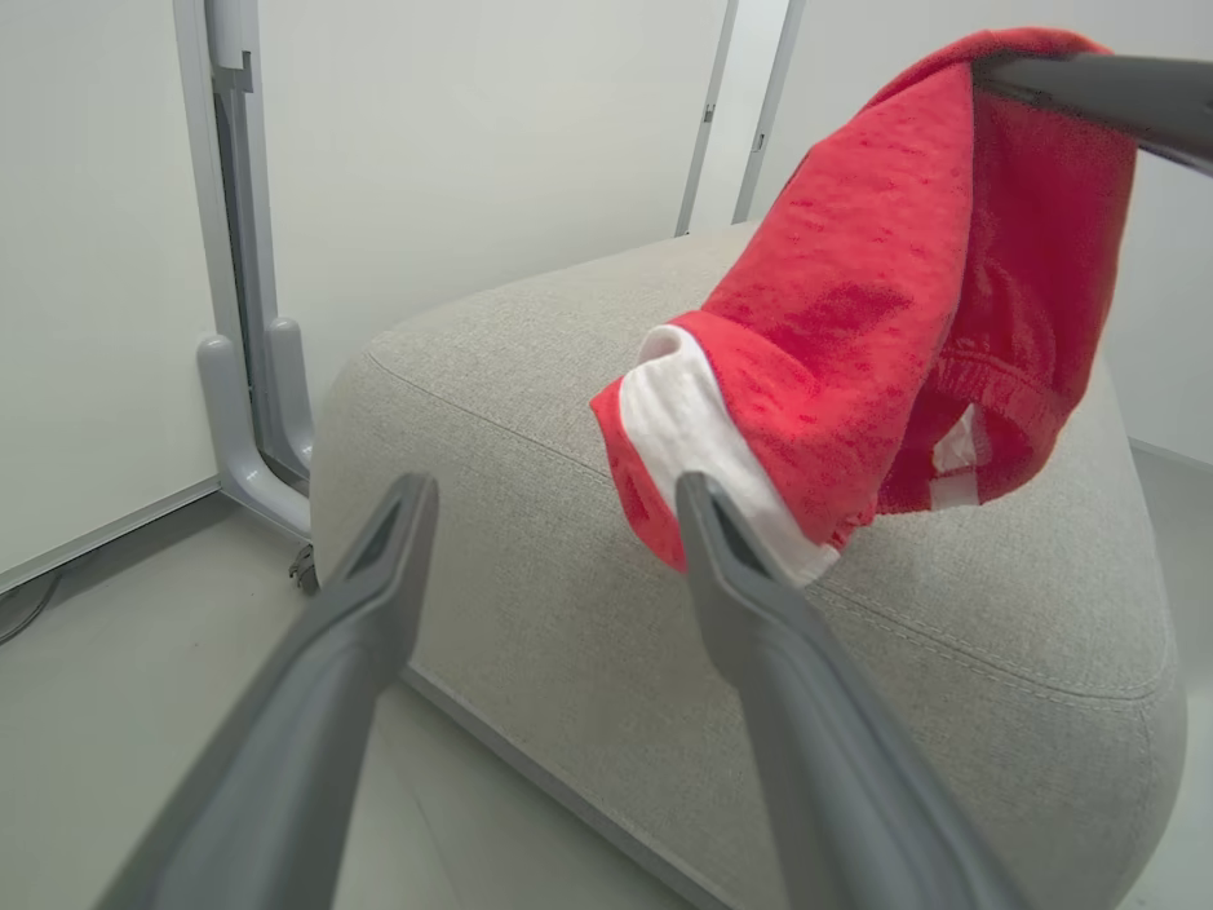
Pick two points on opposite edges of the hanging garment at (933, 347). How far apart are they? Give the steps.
Real span ≈ 11.5 cm
Edge pixels: (773, 207), (1052, 451)
Span in the image = √((1052 − 773)² + (451 − 207)²) = 371 px
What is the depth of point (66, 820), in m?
0.46
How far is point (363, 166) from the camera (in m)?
0.71
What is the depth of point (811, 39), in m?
1.25
